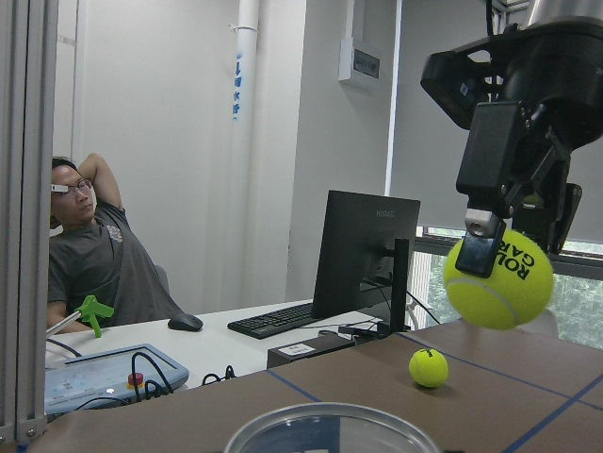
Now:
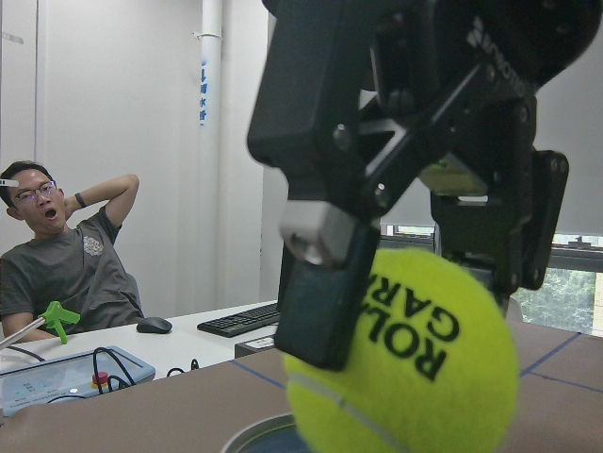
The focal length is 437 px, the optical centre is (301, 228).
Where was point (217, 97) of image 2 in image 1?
[250, 91]
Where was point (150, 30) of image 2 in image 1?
[186, 22]
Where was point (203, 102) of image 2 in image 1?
[236, 95]
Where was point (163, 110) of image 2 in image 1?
[197, 103]
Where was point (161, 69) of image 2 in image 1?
[196, 61]
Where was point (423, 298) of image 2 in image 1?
moved
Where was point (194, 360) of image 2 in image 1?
[229, 367]
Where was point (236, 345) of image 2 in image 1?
[270, 351]
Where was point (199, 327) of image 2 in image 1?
[229, 326]
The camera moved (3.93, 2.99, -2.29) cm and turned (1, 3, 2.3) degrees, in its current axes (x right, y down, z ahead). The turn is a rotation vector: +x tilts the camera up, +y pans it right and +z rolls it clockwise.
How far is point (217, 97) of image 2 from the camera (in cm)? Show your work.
Match in image 1: (250, 91)
Lens distortion: small
With the camera's turn undone = (250, 91) rotated by (-1, -3, -2.3) degrees = (222, 101)
Parallax in x = 222 − 217 = 5 px, too small to triangulate
Depth ≈ 261.8 cm
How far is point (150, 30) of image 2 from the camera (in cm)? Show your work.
Match in image 1: (186, 22)
Lens distortion: small
With the camera's turn undone = (186, 22) rotated by (-1, -3, -2.3) degrees = (154, 33)
Parallax in x = 154 − 150 = 4 px, too small to triangulate
Depth ≈ 262.1 cm
